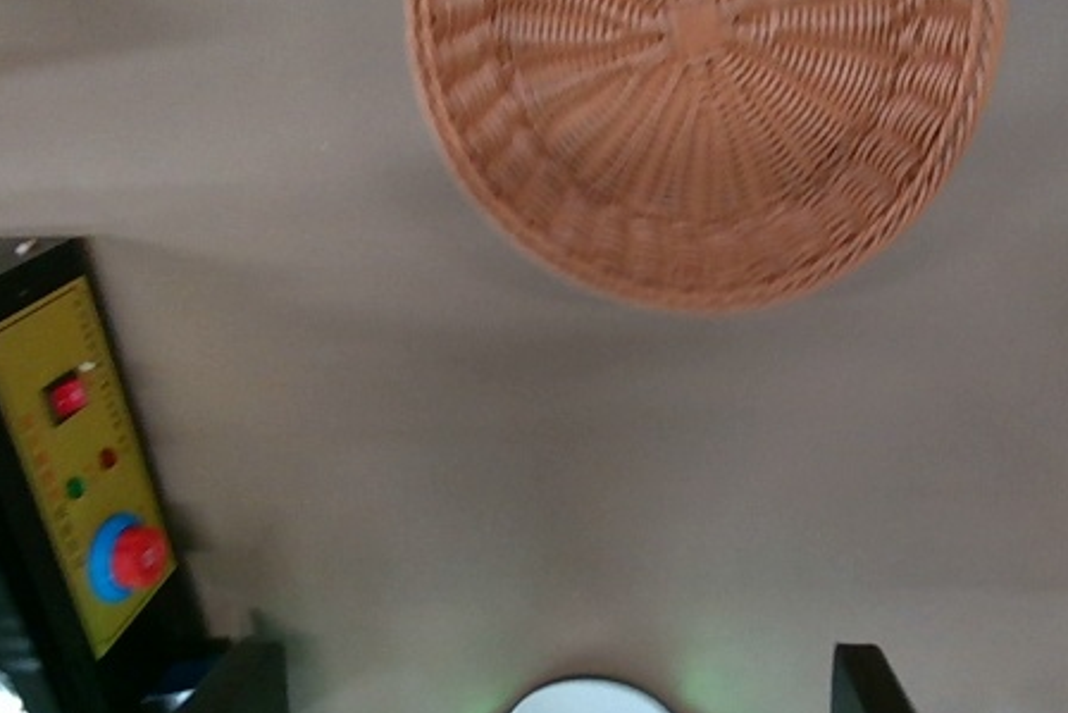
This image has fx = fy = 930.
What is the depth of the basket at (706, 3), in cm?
45.6
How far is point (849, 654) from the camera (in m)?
0.141
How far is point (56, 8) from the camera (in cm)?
52.8
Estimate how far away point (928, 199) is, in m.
0.481
